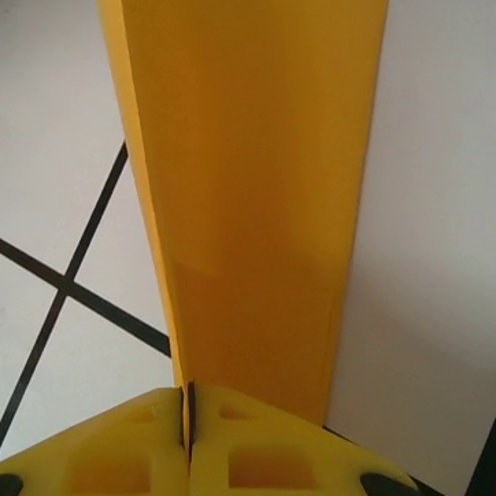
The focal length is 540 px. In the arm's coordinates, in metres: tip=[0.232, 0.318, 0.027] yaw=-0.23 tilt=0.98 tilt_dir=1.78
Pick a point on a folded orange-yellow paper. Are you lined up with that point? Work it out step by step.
Folded orange-yellow paper: at (247, 158)
Where the gripper would land if lowered straight down: (238, 419)
Offset right in the image ≈ 0.008 m
Offset up in the image ≈ 0.053 m
Image right, in the arm's axes = (cos(yaw), sin(yaw)) = (cos(-0.23), sin(-0.23)) = (0.974, -0.228)
Image up, in the arm's axes = (-sin(yaw), cos(yaw)) = (0.228, 0.974)
Move = offset right × image right + offset up × image up = 0.008 × (0.974, -0.228) + 0.053 × (0.228, 0.974) = (0.020, 0.050) m
Target = tip + move = (0.232, 0.318) + (0.020, 0.050) = (0.252, 0.368) m
Distance to move = √(0.020² + 0.050²) = 0.054 m
Lined up (within 0.02 m)? 0.054 ≥ 0.02, so no
